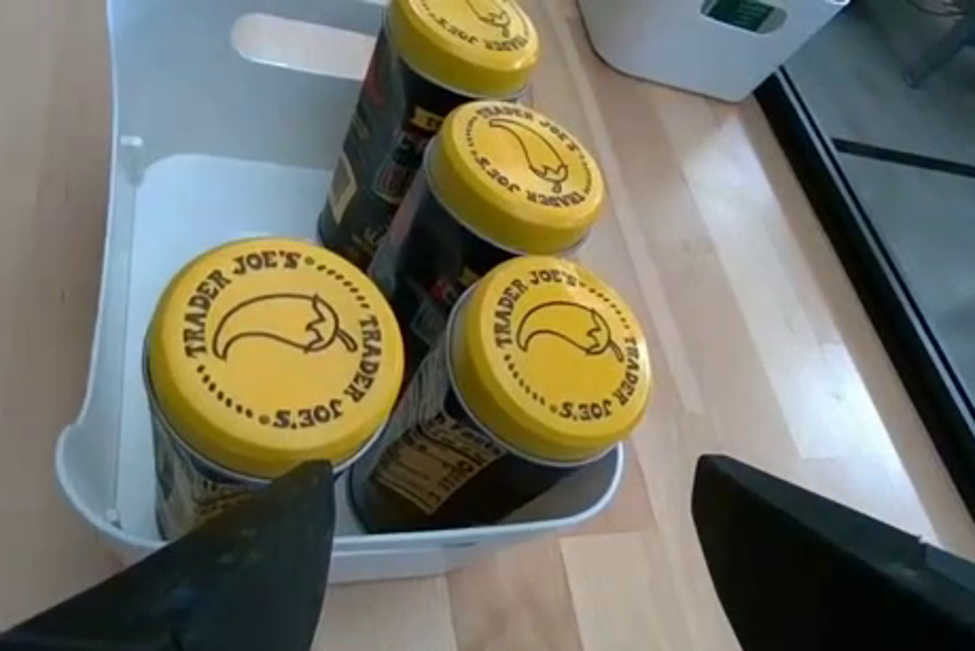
<question>In the direction the fingers point, how far is the jars at (x=505, y=338) ahead of the jaws? A rough figure will do. Write numbers in words.</question>
<answer>Five centimetres</answer>
